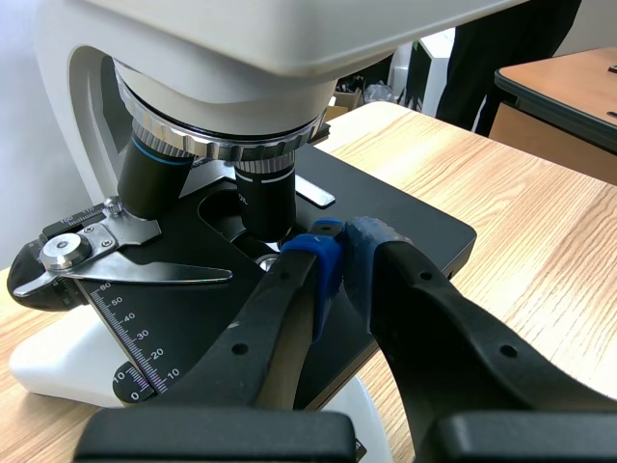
1. The spot at (51, 194) is how far from the camera? Report lengths in centimeters. No need to be exact. Digits only.
125
2. what is distance between the spot at (389, 94) and the spot at (525, 15)
Report lengths in centimeters. No need to be exact. Digits only.
108
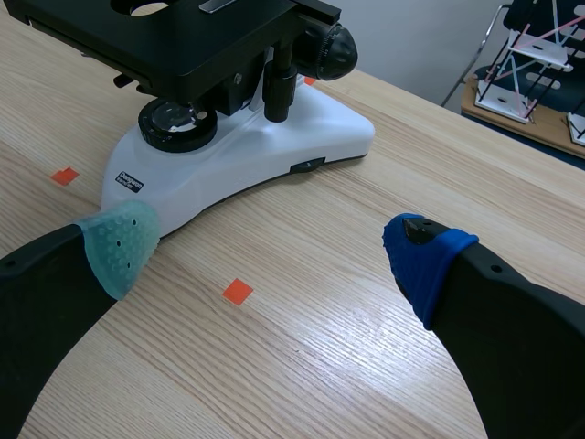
3. The spot at (165, 91) is how far from the camera? Report lengths in centimeters. No need to be exact. Digits only.
18
4. what is distance between the spot at (192, 93) and the spot at (373, 112)
Report lengths in centimeters. No need to be exact. Digits only.
34
